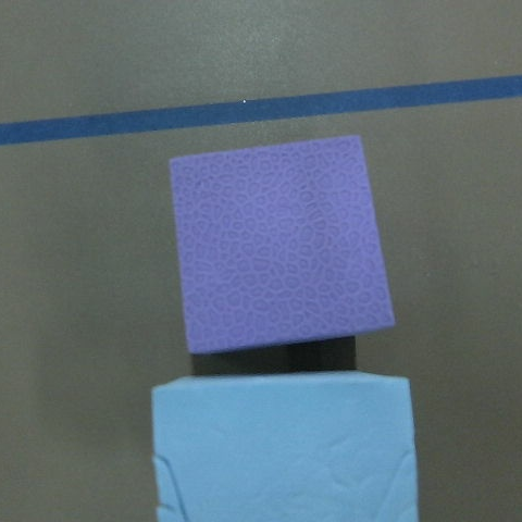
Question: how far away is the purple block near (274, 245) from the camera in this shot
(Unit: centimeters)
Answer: Estimated at 14.9 cm.

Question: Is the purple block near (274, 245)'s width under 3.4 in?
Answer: yes

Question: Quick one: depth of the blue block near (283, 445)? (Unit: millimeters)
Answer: 126 mm.

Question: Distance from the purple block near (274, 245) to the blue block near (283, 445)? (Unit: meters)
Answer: roughly 0.056 m

